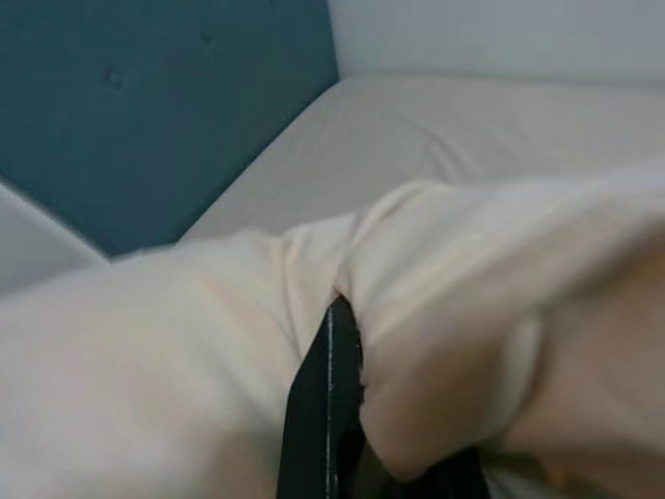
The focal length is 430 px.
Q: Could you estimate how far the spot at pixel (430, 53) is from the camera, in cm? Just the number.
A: 96.6
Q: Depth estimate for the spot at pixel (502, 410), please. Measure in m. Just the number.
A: 0.068
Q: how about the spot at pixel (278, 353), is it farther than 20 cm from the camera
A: Nope.
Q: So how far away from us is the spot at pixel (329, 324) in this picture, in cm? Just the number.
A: 8.2
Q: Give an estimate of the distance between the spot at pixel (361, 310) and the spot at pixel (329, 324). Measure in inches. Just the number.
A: 0.3
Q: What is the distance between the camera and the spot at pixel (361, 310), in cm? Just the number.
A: 8.5
